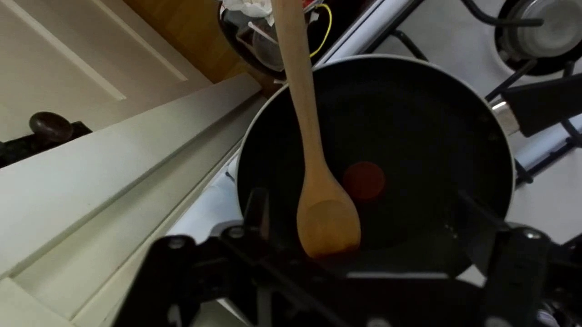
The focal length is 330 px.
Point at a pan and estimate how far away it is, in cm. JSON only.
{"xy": [415, 140], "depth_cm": 33.9}
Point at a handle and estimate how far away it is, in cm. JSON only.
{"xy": [544, 102], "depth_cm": 27.2}
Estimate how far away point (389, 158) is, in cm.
35.1
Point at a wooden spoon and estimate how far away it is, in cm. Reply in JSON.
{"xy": [328, 220], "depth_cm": 36.6}
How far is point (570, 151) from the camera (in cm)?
36.2
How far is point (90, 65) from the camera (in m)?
0.814
